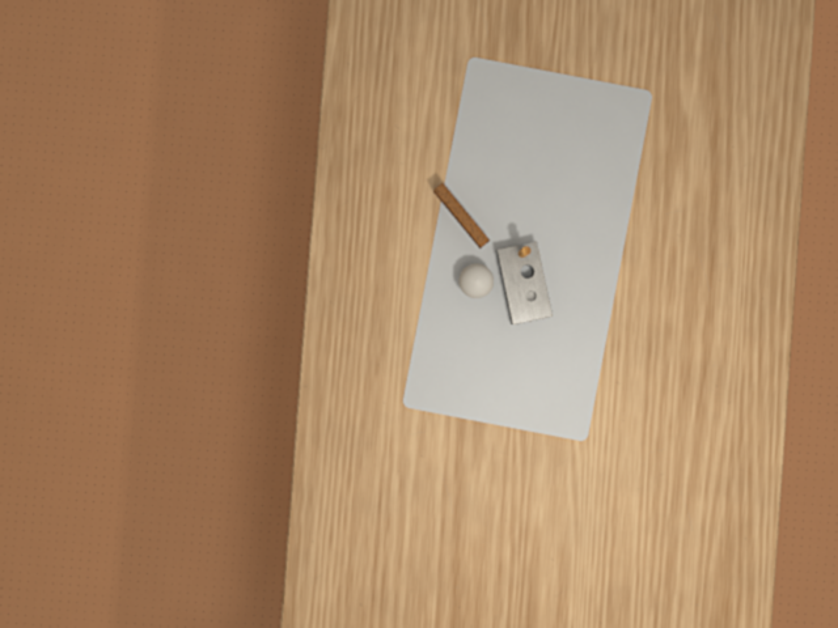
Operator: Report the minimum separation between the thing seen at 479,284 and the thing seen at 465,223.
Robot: 0.019 metres
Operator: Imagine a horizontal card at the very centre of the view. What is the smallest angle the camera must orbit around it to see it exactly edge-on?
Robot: 89 degrees
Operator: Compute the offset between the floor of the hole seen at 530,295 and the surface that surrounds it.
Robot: 0.009 metres
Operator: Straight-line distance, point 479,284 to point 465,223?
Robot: 0.074 metres
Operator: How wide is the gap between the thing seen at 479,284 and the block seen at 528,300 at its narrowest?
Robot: 0.011 metres
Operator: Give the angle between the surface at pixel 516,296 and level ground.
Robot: 0 degrees
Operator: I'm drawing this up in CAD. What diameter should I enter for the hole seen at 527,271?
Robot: 0.016 metres
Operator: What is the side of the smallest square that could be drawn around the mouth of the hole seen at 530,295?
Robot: 0.012 metres
